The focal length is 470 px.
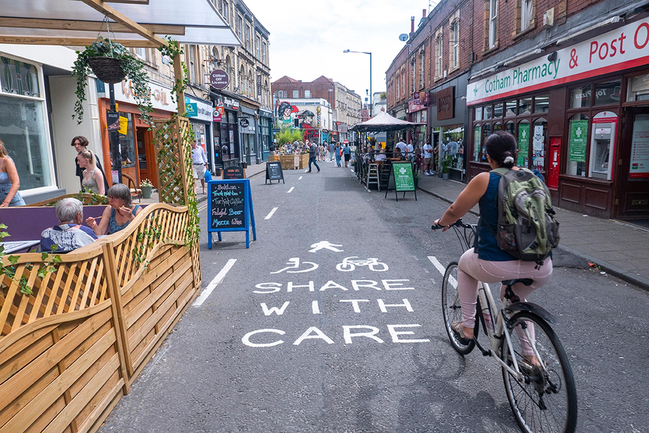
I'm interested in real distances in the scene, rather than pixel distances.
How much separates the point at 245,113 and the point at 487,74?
23408mm

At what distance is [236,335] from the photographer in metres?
4.68

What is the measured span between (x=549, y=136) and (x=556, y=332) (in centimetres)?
933

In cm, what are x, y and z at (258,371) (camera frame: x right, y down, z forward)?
(-56, 131, 392)

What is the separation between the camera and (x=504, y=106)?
15906 millimetres

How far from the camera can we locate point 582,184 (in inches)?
439

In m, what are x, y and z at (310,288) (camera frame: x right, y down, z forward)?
(-0.19, 0.95, 6.08)

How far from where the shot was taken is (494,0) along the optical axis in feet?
55.6

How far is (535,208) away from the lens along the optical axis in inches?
114

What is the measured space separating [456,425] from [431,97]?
2465 cm

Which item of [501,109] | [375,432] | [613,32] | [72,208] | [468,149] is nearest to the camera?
[375,432]

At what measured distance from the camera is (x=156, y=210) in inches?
188

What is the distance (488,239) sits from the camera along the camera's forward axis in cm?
322

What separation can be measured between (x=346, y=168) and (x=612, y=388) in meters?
31.8

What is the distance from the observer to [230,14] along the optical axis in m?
30.8

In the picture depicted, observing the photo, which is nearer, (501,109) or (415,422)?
(415,422)

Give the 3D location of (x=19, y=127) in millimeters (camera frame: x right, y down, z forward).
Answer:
(-6767, -1973, 10344)

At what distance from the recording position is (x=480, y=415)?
3230 mm

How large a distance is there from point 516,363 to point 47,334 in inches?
113

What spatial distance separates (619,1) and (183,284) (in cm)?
1028

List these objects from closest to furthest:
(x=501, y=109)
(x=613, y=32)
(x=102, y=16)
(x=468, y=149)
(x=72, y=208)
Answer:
(x=72, y=208)
(x=102, y=16)
(x=613, y=32)
(x=501, y=109)
(x=468, y=149)

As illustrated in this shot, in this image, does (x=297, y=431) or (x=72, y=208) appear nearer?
(x=297, y=431)

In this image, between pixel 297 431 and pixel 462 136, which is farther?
pixel 462 136
